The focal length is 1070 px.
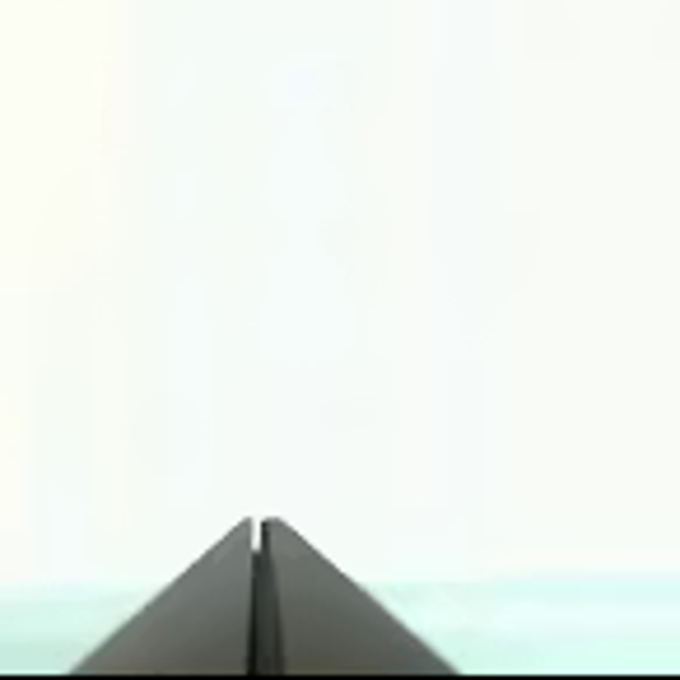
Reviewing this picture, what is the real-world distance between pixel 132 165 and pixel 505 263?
19.9 cm

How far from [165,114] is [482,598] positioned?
281 millimetres

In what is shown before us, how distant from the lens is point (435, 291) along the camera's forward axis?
480 millimetres

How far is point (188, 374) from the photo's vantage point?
0.52 meters

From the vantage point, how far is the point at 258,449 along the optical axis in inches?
19.56

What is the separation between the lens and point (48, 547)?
52.8 cm

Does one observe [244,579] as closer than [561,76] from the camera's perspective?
Yes

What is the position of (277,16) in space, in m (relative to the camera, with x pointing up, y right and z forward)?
(0.160, -0.031, 0.527)

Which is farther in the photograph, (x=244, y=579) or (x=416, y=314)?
(x=416, y=314)

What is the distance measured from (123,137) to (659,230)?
0.27 metres

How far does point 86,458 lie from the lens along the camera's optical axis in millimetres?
528

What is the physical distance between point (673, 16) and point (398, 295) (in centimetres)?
16.3

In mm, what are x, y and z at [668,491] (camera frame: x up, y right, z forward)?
(-60, 130, 437)

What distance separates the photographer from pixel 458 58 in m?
0.49

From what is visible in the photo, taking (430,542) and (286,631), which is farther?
(430,542)

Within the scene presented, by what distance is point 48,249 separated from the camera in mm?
551

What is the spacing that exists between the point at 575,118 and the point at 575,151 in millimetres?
14

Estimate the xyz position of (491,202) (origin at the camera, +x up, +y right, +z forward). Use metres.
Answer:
(0.060, 0.066, 0.476)

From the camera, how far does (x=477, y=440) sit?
0.47 metres

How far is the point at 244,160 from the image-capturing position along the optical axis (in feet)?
1.70

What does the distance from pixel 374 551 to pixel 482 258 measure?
0.451 feet
